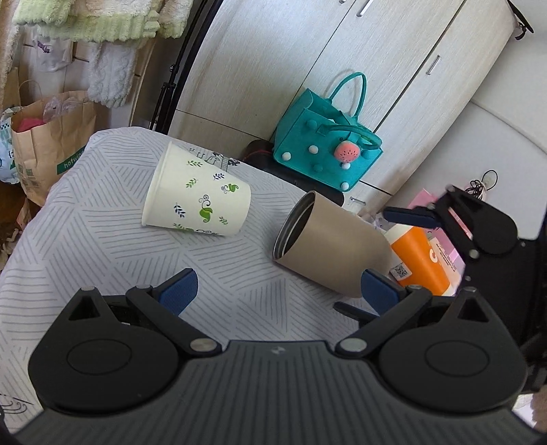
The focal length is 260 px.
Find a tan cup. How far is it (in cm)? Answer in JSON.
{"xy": [333, 245], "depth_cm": 21.2}
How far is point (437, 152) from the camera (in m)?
1.012
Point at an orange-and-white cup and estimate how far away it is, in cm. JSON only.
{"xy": [419, 255], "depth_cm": 29.5}
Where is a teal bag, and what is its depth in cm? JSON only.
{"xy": [325, 147], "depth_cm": 69.8}
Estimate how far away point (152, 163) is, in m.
0.247
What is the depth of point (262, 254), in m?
0.241
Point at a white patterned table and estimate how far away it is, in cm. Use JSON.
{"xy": [85, 212], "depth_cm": 16.7}
